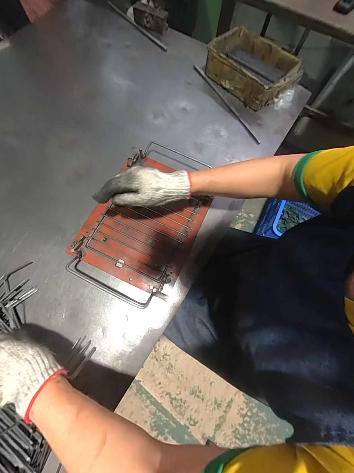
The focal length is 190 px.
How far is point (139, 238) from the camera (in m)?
0.437
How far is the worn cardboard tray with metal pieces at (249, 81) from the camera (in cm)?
59.3
